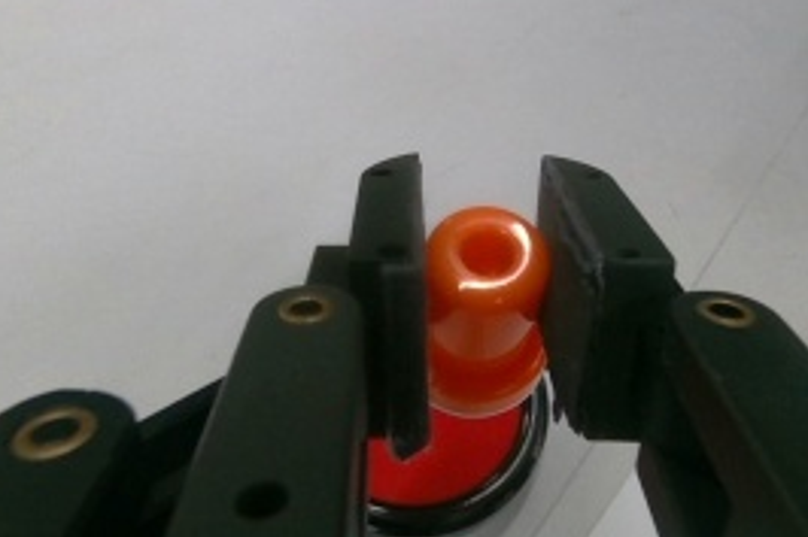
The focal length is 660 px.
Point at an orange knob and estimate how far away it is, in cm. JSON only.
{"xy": [484, 250], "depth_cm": 10.1}
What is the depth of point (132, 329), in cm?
18.0
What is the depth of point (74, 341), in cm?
17.6
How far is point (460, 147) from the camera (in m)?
0.23
